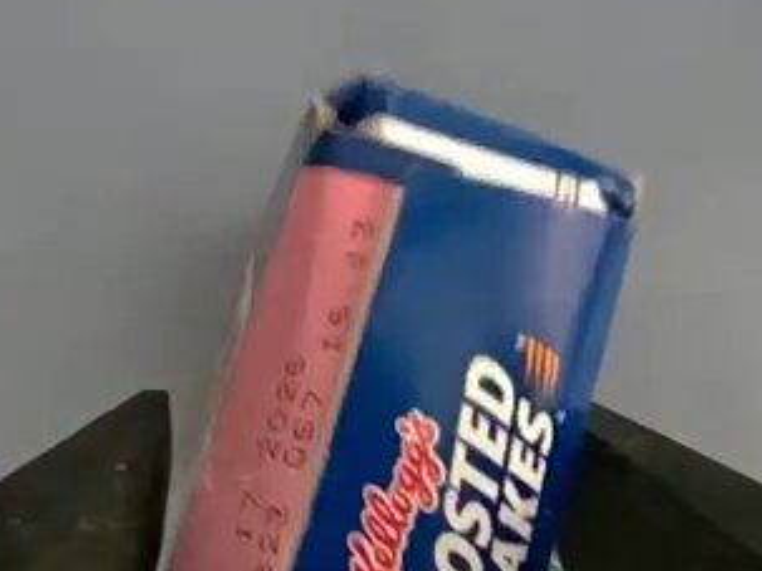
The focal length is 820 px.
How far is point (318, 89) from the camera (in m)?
0.21
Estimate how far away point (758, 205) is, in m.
0.21
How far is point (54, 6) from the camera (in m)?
0.20
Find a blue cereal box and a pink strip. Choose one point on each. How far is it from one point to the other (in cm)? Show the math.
Blue cereal box: pixel (358, 562), depth ≈ 7.9 cm
Pink strip: pixel (245, 521), depth ≈ 8.1 cm
Offset in the image plane ≈ 1.2 cm
Depth offset = 8.1 - 7.9 = 0.2 cm
Distance = sqrt(offset in the image plane^2 + depth offset^2) = sqrt(1.2^2 + 0.2^2) = 1.2 cm
